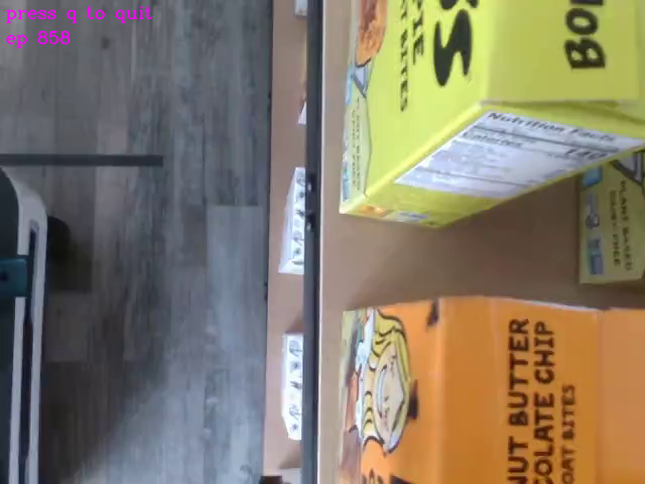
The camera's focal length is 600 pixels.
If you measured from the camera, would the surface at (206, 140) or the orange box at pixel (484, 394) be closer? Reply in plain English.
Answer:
That would be the orange box at pixel (484, 394).
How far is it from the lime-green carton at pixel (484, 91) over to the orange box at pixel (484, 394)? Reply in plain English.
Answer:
0.066 m
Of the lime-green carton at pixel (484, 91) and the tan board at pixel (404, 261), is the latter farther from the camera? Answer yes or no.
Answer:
yes
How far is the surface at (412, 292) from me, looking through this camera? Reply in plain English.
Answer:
Its depth is about 0.282 m.
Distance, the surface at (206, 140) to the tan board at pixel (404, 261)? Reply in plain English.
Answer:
roughly 0.785 m
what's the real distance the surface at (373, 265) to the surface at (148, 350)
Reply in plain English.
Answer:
That's roughly 0.753 m.
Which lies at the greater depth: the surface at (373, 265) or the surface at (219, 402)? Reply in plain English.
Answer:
The more distant is the surface at (219, 402).
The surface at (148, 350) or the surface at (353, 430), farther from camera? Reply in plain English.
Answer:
The surface at (148, 350) is the more distant one.
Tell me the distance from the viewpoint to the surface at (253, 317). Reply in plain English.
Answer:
It's about 0.983 m away.
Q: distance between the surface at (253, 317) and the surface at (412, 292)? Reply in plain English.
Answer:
About 0.725 m, straight-line.
